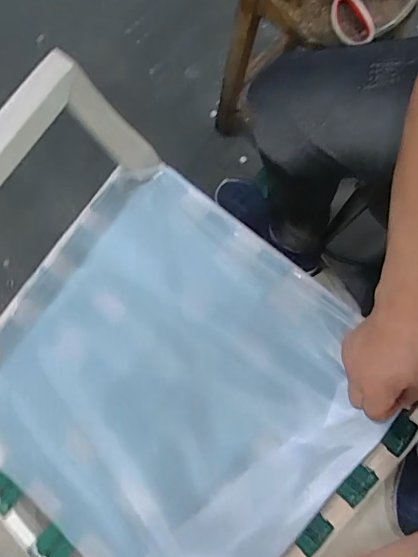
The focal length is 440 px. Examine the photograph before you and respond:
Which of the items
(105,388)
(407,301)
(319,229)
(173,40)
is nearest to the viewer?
(407,301)

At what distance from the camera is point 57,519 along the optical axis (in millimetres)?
547

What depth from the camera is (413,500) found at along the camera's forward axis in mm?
839

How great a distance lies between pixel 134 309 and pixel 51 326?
0.109m

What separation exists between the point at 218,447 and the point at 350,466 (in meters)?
0.156

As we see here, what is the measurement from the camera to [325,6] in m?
0.606

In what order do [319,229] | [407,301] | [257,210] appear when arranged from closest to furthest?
1. [407,301]
2. [319,229]
3. [257,210]

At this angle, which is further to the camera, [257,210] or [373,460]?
[257,210]

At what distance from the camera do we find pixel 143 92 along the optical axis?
110.6cm

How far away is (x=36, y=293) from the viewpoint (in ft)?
1.958

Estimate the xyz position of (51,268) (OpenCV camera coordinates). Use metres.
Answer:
(-0.209, -0.014, 0.601)

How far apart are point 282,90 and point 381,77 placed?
0.114 m

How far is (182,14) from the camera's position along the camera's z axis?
1.089 m

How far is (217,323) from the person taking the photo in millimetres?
559

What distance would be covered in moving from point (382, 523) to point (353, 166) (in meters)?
0.750

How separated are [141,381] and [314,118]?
0.378m

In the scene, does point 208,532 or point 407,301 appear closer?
point 407,301

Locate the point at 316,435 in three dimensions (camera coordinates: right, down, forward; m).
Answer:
(0.128, 0.186, 0.519)

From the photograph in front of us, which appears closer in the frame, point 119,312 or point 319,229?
point 119,312

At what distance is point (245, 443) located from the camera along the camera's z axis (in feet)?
1.737

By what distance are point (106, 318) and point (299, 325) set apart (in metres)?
0.249

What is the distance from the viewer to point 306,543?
503mm

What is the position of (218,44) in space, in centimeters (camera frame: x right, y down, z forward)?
(2.7, -61.2, 114.3)
